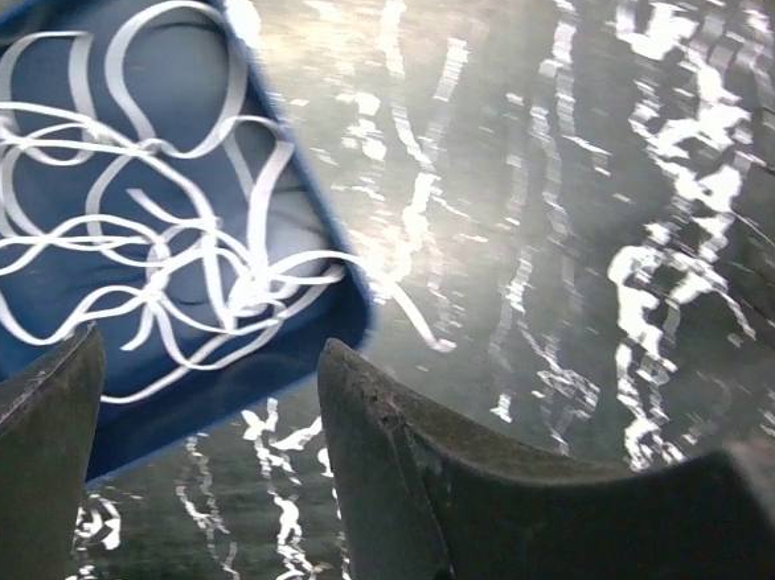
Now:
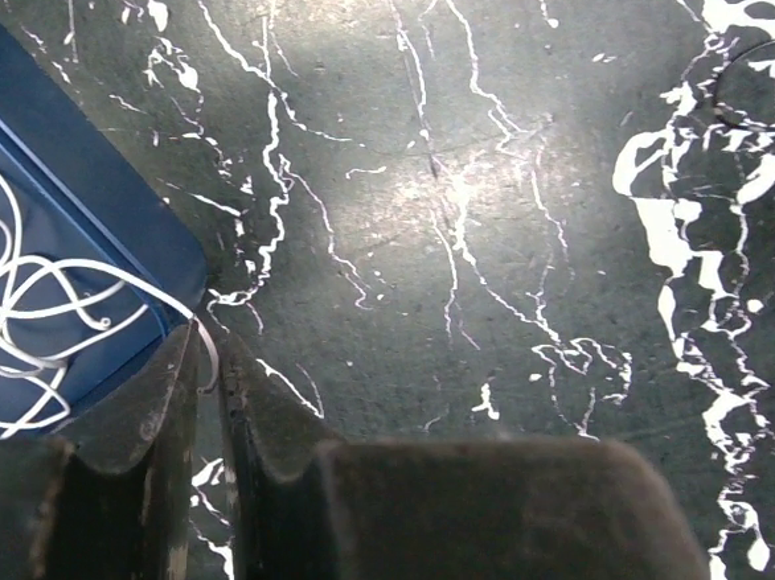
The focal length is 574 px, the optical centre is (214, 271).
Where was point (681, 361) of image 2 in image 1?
[623, 394]
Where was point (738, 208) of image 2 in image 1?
[676, 305]
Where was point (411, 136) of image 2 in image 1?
[502, 220]
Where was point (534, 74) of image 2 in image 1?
[582, 198]
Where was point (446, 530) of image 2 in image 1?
on the gripper
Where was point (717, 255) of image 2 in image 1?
[658, 331]
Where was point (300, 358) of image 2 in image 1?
[389, 359]
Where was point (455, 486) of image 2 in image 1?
on the gripper
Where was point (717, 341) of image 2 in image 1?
[643, 383]
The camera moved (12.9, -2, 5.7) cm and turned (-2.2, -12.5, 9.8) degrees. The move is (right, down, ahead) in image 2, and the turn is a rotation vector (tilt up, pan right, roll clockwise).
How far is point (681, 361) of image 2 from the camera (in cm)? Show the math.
In image 1: (623, 394)
Lens distortion: too large to triangulate
Depth ≈ 20.2 cm
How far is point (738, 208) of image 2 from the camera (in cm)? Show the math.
In image 1: (676, 305)
Lens distortion: too large to triangulate
Depth ≈ 18.2 cm
